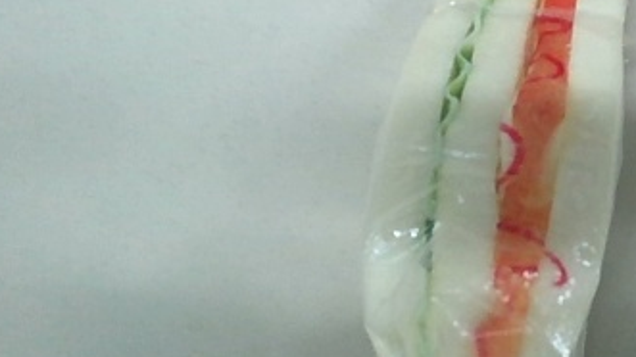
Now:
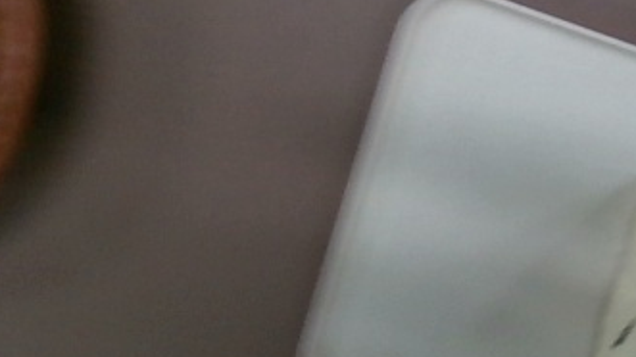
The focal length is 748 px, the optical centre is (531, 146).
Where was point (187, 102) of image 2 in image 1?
out of view
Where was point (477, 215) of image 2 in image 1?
[125, 150]
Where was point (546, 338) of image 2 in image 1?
out of view
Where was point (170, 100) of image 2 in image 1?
out of view
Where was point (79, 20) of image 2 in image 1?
out of view
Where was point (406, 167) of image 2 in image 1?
out of view
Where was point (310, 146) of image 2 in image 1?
out of view
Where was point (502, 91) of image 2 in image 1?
out of view
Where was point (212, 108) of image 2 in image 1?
out of view
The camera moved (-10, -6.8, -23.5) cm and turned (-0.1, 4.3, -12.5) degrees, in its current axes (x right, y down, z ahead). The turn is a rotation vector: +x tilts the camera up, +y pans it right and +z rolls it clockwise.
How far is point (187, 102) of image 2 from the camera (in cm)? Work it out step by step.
Same point in image 1: out of view, so can't triangulate
Depth ≈ 42.6 cm
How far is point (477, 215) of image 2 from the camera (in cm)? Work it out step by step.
Same point in image 1: (125, 150)
Lens distortion: small
Corrected for the turn = (125, 150) rotated by (0.1, -4.3, 12.5) degrees = (59, 51)
Parallax in x = 59 − 477 = -418 px
Pixels from centre = 59 − 531 = -472 px
Depth = (focal length × move right − pixels from centre × move ahead) / parallax = (748 × (-10) − (-472) × (-23.5)) / (-418) = (-7480 − 11092) / (-418) = -18572 / (-418) = 44.4 cm
